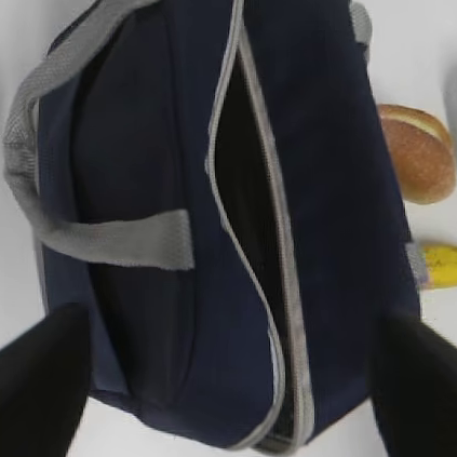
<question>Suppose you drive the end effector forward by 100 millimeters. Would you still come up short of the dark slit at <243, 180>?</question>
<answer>No.</answer>
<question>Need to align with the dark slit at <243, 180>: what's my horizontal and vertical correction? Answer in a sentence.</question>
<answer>You point straight at the dark slit at <243, 180> after moving 3 millimeters right and 23 millimeters up.</answer>
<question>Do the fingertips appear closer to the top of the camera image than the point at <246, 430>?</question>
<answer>Yes.</answer>
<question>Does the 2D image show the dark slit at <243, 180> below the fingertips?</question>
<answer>No.</answer>
